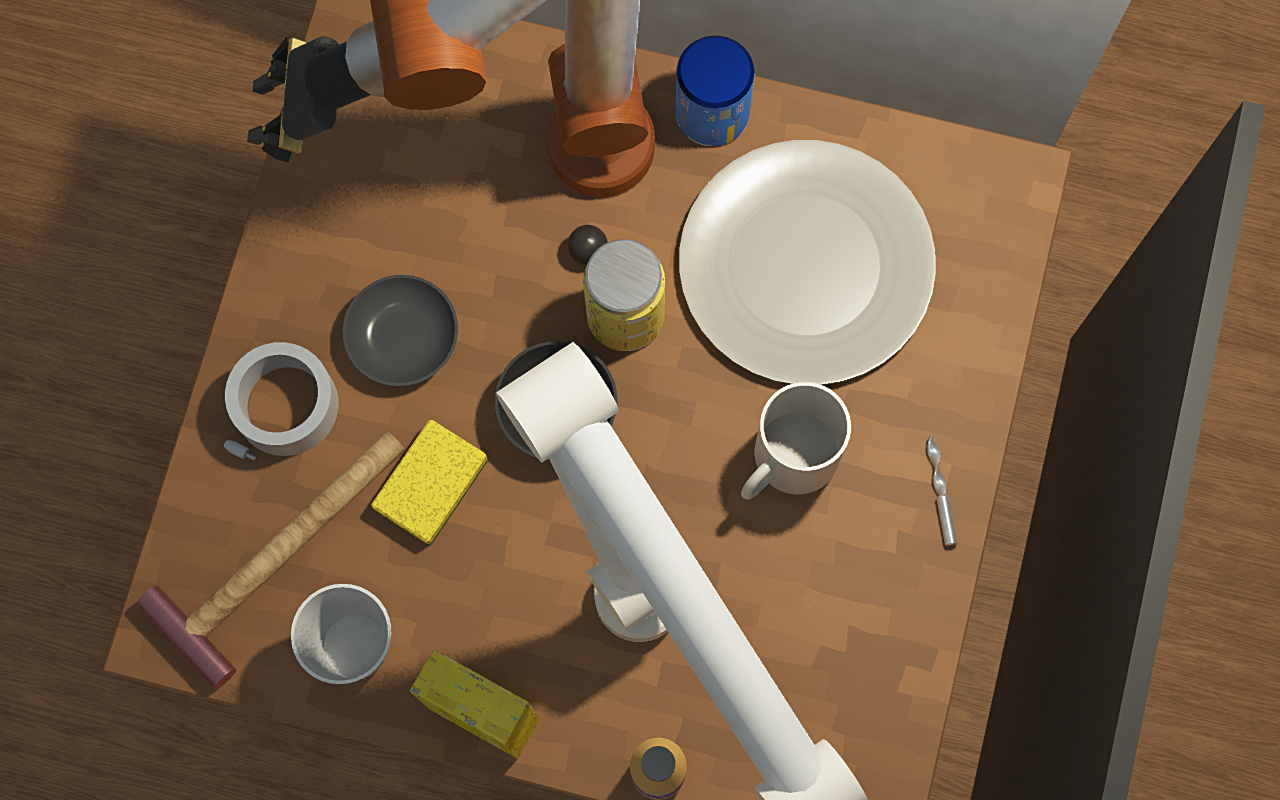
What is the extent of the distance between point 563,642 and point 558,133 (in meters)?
0.496

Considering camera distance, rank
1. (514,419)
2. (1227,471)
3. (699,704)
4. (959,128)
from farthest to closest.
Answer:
(1227,471) > (959,128) > (699,704) > (514,419)

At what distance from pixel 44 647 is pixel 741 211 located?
3.665 feet

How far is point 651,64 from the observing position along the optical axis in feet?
6.870

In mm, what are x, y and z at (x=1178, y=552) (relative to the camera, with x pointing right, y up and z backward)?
(675, -191, -2610)

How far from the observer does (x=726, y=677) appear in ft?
5.335

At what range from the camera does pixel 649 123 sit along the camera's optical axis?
2.042 m

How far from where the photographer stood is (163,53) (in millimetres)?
2780

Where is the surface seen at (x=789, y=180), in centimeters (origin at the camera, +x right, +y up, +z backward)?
(14.8, 21.7, -205.4)

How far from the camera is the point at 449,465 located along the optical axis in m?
1.972

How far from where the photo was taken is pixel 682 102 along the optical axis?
2000 millimetres

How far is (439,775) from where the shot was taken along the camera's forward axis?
2551mm

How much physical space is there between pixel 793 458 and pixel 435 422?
0.344m

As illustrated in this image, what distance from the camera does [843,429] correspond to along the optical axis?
192.5 cm

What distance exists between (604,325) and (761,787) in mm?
484

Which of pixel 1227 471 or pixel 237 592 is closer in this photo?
pixel 237 592
